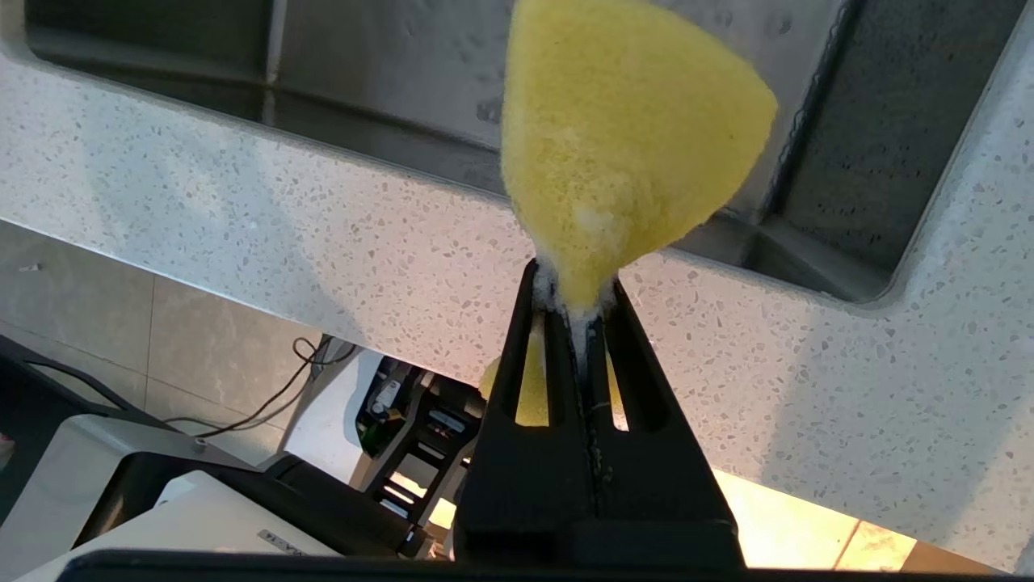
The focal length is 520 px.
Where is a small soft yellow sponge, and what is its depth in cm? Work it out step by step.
Position in the image: (640, 107)
Edges: (508, 192), (708, 34)
Size in pixels = √((708 − 508)² + (192 − 34)²) = 255 px
True size ≈ 5.2 cm
Depth = focal length × true size ÷ size in pixels = 520 × 5.2 ÷ 255 = 10.6 cm
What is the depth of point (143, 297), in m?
1.442
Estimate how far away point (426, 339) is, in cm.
28.9
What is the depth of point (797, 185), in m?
0.400
